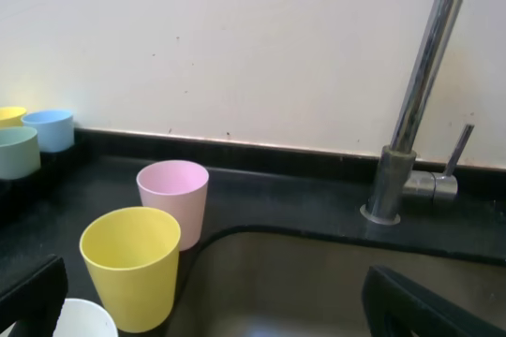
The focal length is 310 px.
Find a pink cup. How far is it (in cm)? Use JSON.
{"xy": [172, 181], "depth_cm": 35.2}
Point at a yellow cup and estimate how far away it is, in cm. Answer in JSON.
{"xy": [130, 239], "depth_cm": 26.9}
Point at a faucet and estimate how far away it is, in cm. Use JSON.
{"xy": [399, 181], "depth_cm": 35.5}
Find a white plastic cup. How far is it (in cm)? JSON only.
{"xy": [84, 321], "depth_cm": 17.7}
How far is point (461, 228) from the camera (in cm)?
37.8
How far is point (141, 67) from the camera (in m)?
0.476
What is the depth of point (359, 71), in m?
0.418
